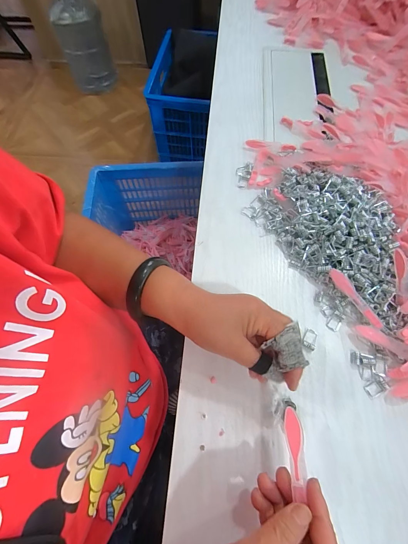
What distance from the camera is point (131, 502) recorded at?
0.342 meters

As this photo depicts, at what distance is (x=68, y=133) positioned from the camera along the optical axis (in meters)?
1.377

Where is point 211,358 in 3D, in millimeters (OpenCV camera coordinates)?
(8, 95, 294)

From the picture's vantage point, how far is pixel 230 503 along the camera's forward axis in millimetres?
244

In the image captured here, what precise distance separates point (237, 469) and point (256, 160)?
38.9 cm

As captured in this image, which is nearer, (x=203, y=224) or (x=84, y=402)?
(x=84, y=402)

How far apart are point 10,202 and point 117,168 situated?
68.7 cm

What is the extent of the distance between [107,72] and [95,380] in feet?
5.601

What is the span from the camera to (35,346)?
193mm

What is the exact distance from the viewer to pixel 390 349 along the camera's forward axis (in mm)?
288

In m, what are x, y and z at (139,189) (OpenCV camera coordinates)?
(-0.220, -0.279, 0.907)

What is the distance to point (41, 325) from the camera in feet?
0.653

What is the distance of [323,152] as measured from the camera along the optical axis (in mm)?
382

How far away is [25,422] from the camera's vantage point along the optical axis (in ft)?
0.612

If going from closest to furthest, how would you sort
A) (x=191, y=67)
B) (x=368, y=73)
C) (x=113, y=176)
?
1. (x=368, y=73)
2. (x=113, y=176)
3. (x=191, y=67)

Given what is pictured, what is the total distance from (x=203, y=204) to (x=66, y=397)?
0.277 meters

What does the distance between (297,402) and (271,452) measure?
5.3cm

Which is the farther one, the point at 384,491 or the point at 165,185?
the point at 165,185

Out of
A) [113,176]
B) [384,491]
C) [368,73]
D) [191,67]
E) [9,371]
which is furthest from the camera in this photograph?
[191,67]

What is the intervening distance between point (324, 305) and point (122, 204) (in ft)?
2.705

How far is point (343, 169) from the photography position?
357 mm

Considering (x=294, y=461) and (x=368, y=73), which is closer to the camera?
(x=294, y=461)

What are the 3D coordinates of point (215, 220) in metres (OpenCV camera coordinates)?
(0.016, -0.071, 0.371)
